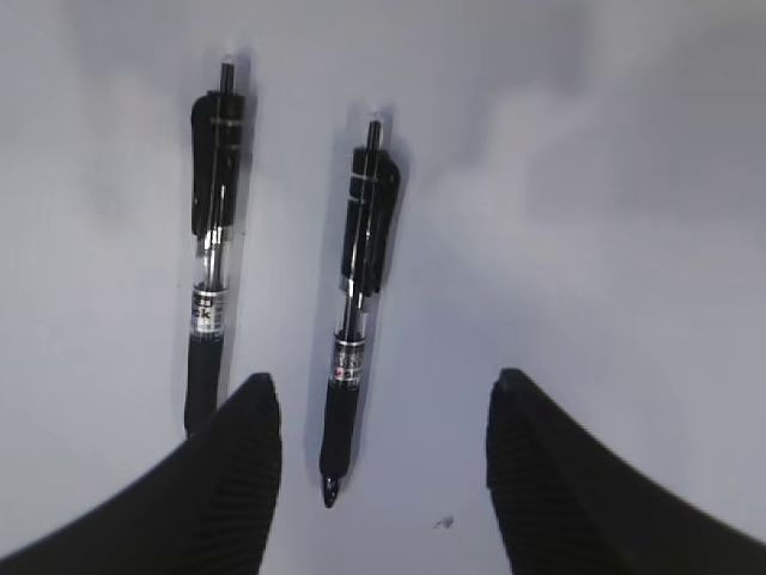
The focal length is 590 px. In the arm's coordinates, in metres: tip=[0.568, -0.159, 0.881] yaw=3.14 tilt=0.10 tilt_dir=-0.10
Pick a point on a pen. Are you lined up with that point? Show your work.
Pen: pixel (374, 192)
Where the gripper would land: (399, 236)
Error right in the image ≈ -0.007 m
Error up in the image ≈ 0.018 m
Image right, in the arm's axes = (cos(yaw), sin(yaw)) = (cos(3.14), sin(3.14)) = (-1.000, 0.002)
Image up, in the arm's axes = (-sin(yaw), cos(yaw)) = (-0.002, -1.000)
Move = error right * image right + error up * image up = -0.007 * (-1.000, 0.002) + 0.018 * (-0.002, -1.000) = (0.007, -0.018) m
Goal = tip + move = (0.568, -0.159) + (0.007, -0.018) = (0.575, -0.177) m
Distance to move = sqrt(0.007^2 + (-0.018)^2) = 0.019 m
Lined up (within 0.02 m)? 0.019 < 0.02, so yes
